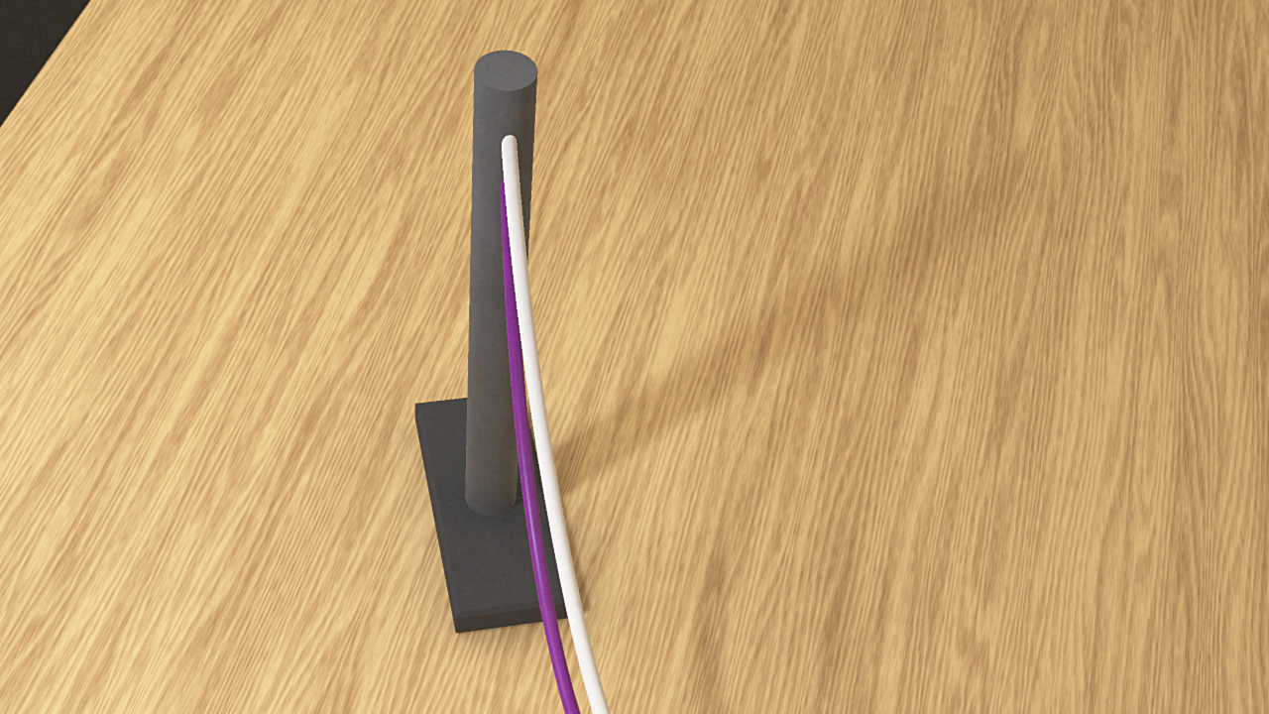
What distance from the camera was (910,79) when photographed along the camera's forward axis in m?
1.130

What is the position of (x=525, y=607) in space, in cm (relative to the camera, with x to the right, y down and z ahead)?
(-4.6, 10.7, 84.5)

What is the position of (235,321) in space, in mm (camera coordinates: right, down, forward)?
(-194, -17, 963)

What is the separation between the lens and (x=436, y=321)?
97.3 centimetres

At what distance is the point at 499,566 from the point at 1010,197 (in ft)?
1.245

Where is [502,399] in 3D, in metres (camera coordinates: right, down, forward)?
(-0.055, 0.017, 0.818)

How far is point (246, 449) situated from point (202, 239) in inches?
5.58

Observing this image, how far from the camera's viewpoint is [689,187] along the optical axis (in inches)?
41.47

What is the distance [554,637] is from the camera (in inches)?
29.06

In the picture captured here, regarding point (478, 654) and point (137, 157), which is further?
point (137, 157)

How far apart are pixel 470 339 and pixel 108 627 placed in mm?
201

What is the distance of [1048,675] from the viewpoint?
85.8 centimetres

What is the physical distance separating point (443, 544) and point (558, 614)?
5.9 cm

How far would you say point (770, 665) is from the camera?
85.0cm

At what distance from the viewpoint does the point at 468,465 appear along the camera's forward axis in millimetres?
858

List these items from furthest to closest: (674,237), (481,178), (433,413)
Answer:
1. (674,237)
2. (433,413)
3. (481,178)

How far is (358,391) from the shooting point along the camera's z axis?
0.938 metres

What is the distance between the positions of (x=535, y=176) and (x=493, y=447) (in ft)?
0.819

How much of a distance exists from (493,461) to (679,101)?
1.071 ft

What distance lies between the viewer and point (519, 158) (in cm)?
72.3

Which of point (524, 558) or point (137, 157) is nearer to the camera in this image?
point (524, 558)

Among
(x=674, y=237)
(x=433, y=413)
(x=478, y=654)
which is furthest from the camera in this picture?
(x=674, y=237)
